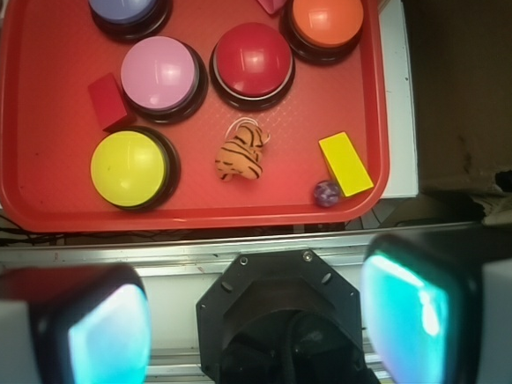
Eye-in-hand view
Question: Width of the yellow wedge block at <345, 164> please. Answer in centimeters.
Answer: 3.3 cm.

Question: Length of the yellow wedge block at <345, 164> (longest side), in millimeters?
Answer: 63 mm.

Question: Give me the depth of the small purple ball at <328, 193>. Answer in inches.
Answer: 11.0 in.

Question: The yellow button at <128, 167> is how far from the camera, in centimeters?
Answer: 25.7 cm.

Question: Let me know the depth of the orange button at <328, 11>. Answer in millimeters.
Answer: 269 mm.

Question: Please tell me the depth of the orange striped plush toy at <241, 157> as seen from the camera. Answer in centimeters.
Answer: 25.7 cm.

